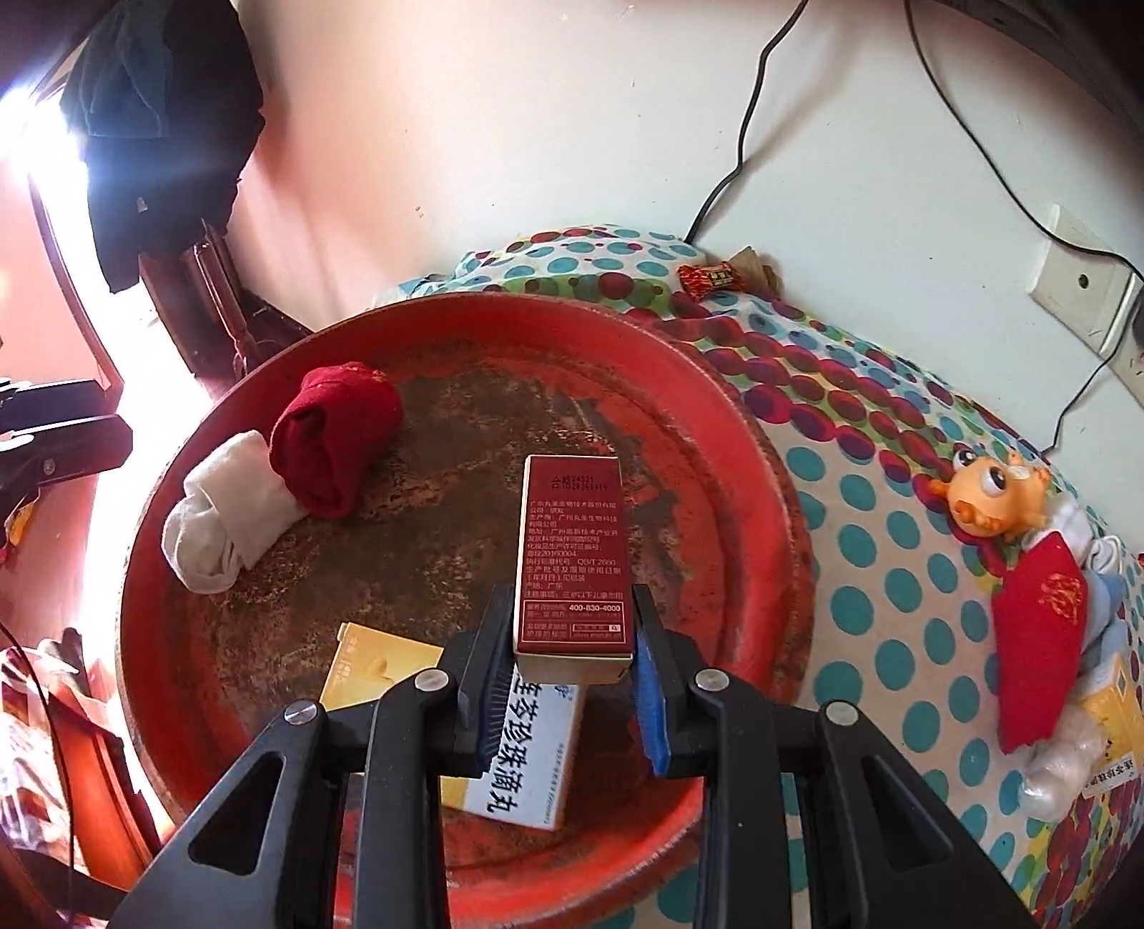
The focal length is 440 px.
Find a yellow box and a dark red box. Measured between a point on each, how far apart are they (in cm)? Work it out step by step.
Yellow box: pixel (530, 758), depth ≈ 10.7 cm
Dark red box: pixel (573, 558), depth ≈ 10.4 cm
Difference in the image plane ≈ 6.1 cm
Depth difference = 10.7 - 10.4 = 0.3 cm
Distance = sqrt(difference in the image plane^2 + depth difference^2) = sqrt(6.1^2 + 0.3^2) = 6.1 cm
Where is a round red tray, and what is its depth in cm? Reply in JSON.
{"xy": [758, 458], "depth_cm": 16.8}
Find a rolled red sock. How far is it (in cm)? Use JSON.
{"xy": [333, 436], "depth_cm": 16.6}
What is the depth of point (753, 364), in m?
0.264
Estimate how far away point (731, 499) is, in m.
0.192
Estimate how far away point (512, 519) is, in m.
0.195
